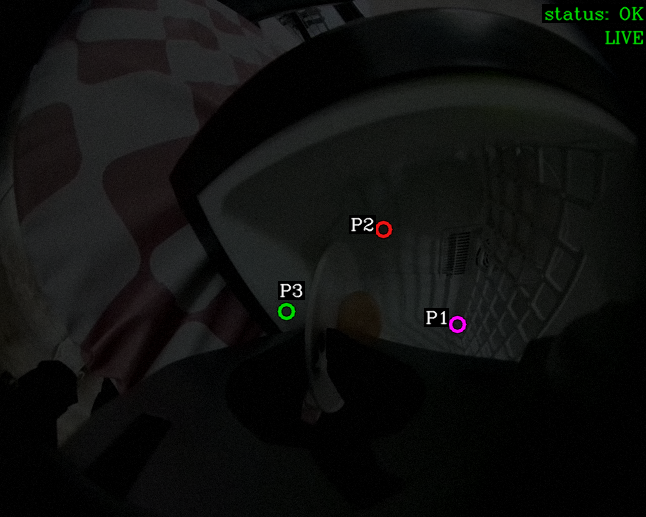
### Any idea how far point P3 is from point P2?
21.0 cm

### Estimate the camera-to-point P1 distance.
26.1 cm

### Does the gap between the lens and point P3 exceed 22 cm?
no

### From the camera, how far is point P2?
24.3 cm

